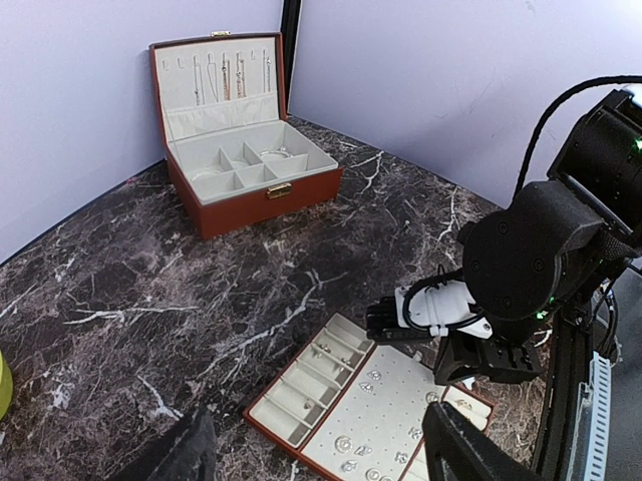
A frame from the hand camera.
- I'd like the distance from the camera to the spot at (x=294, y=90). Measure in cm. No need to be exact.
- 84 centimetres.
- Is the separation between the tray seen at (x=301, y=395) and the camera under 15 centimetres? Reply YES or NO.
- NO.
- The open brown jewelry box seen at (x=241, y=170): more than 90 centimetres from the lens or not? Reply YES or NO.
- NO.
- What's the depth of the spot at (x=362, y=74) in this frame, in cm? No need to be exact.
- 71 centimetres.
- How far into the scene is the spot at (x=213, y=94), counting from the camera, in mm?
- 532 millimetres.
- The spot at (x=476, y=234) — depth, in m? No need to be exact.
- 0.17 metres.
